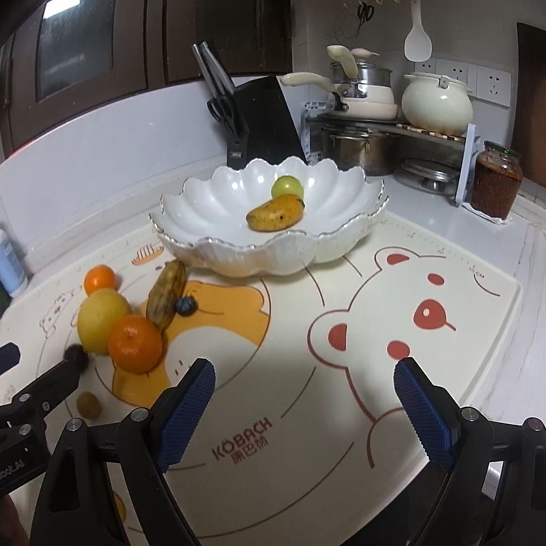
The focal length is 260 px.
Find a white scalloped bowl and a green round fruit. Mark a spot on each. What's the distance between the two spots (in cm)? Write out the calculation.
White scalloped bowl: pixel (200, 224), depth ≈ 33.4 cm
Green round fruit: pixel (284, 185), depth ≈ 35.1 cm
Difference across the image ≈ 13.0 cm
Depth difference = 35.1 - 33.4 = 1.7 cm
Straight-line distance = sqrt(difference across the image^2 + depth difference^2) = sqrt(13.0^2 + 1.7^2) = 13.1 cm
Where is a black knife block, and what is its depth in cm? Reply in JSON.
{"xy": [269, 137], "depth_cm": 44.6}
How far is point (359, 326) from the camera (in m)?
0.216
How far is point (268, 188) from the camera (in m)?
0.397
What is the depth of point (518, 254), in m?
0.308
